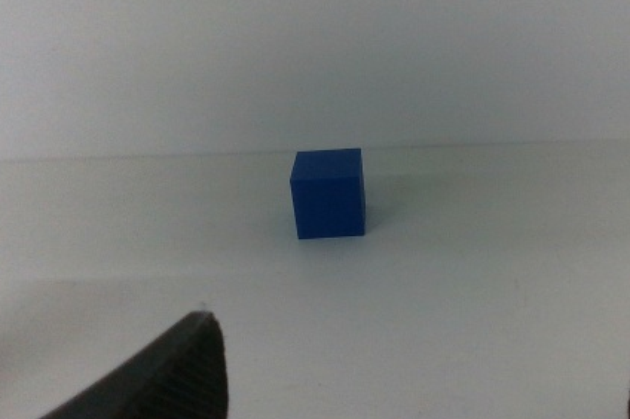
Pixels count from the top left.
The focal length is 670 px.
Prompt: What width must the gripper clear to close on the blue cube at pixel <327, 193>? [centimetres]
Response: 5.3 cm

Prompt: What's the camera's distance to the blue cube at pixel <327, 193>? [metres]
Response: 0.490 m

